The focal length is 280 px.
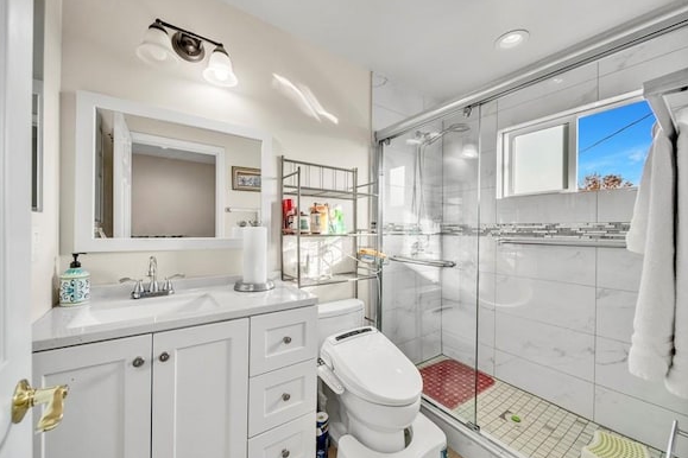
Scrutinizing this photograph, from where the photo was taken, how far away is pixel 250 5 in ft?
5.02

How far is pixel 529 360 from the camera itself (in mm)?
1968

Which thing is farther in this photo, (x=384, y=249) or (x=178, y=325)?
(x=384, y=249)

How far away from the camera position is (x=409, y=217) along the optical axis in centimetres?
226

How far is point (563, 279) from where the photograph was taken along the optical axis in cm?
182

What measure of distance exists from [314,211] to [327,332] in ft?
2.38

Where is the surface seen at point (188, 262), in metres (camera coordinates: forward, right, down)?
(1.43, -0.79, 0.17)

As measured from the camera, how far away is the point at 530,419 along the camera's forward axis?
67.0 inches

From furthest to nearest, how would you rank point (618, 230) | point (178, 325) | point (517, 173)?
point (517, 173) > point (618, 230) > point (178, 325)

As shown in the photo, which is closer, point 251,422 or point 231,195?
point 251,422

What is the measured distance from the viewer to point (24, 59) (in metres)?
0.47

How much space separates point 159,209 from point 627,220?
98.4 inches

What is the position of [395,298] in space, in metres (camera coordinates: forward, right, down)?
(2.16, 0.40, 0.54)

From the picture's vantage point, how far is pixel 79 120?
1.17 meters

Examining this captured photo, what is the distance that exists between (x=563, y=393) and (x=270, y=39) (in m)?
2.89

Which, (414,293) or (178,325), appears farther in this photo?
(414,293)

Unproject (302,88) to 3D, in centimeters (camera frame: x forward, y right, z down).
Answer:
(179, -26, -90)

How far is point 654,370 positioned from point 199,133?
1826 mm

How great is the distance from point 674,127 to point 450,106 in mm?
1150

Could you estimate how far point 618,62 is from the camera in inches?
62.7

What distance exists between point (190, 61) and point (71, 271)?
1.09 meters

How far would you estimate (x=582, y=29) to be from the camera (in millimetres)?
1592

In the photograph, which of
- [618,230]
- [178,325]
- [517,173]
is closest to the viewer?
[178,325]
